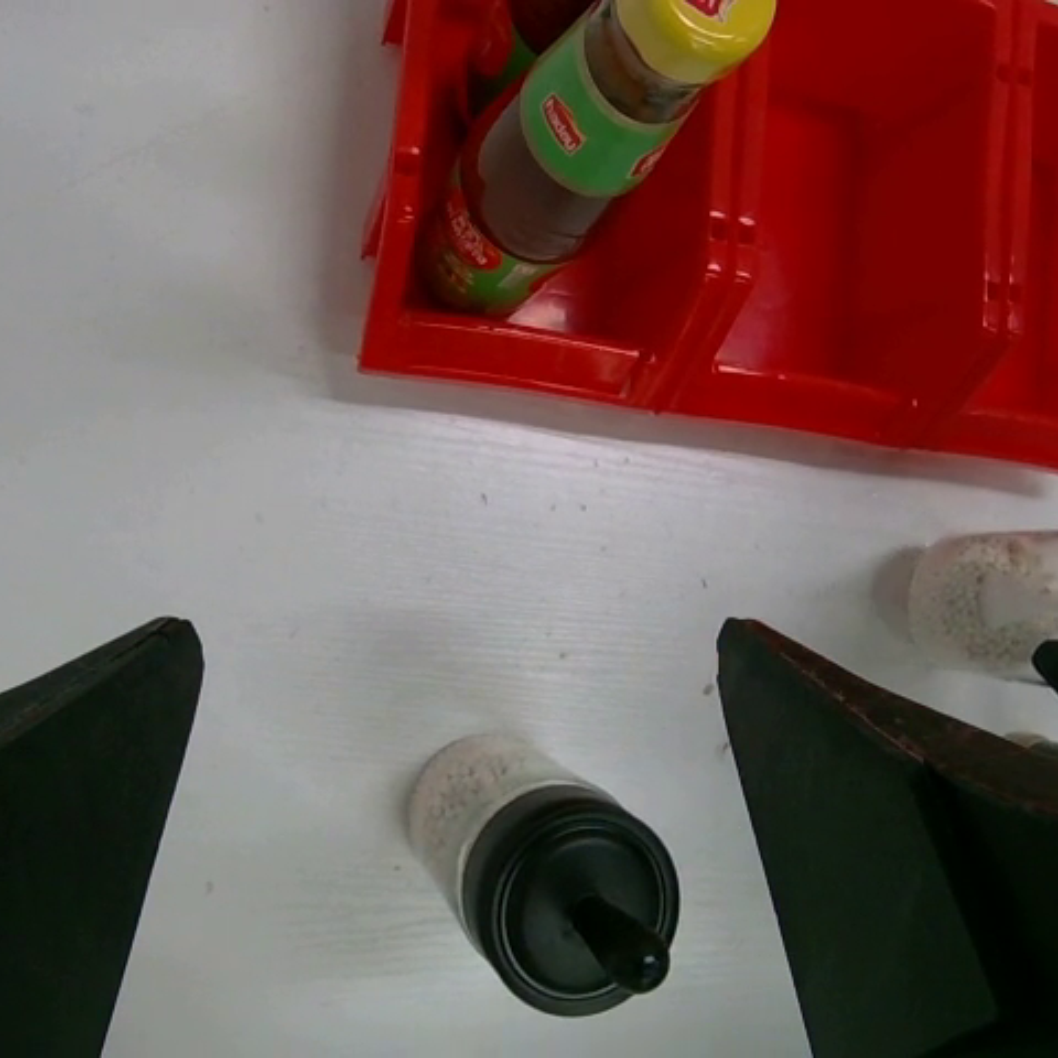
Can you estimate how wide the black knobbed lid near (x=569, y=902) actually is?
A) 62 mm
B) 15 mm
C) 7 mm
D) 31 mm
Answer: A
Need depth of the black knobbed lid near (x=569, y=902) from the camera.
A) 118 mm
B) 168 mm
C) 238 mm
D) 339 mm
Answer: C
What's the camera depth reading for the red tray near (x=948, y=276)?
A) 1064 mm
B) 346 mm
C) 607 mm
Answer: B
